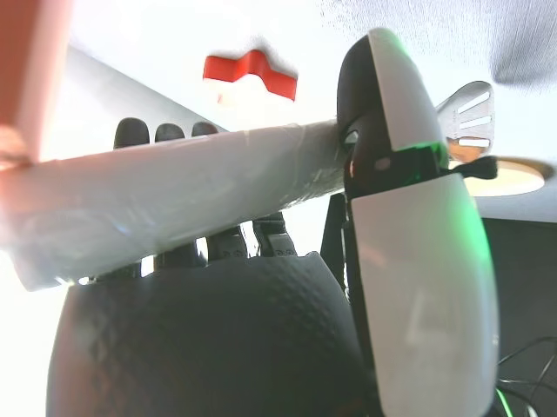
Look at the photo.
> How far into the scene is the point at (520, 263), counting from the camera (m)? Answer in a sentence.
The z-distance from the camera to the point at (520, 263) is 0.579 m.
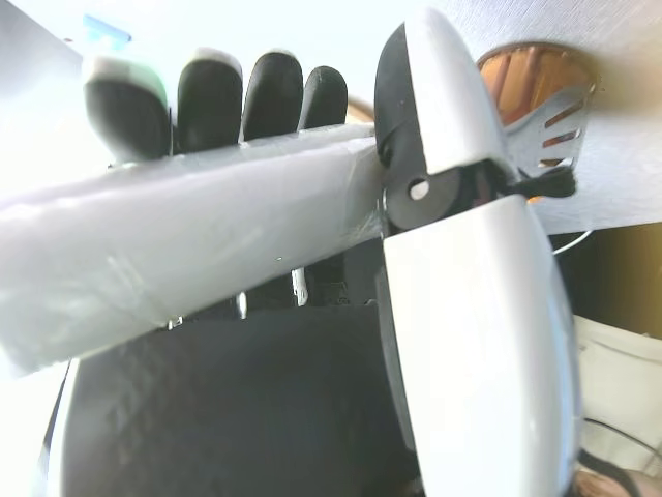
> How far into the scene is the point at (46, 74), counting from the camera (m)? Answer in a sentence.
The z-distance from the camera to the point at (46, 74) is 0.276 m.
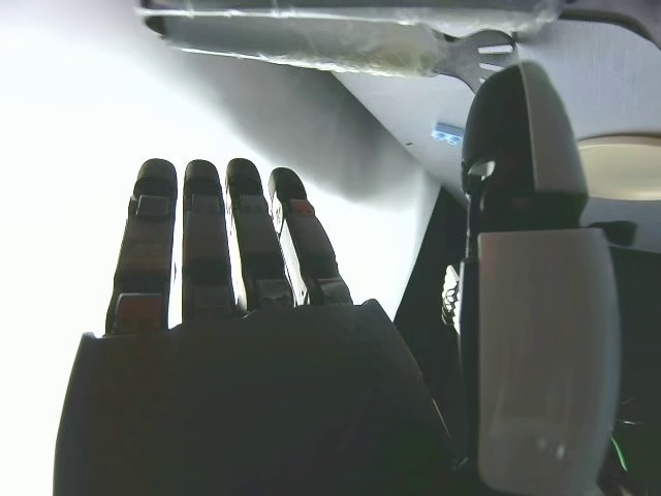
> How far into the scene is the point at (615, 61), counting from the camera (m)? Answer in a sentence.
The z-distance from the camera to the point at (615, 61) is 0.198 m.
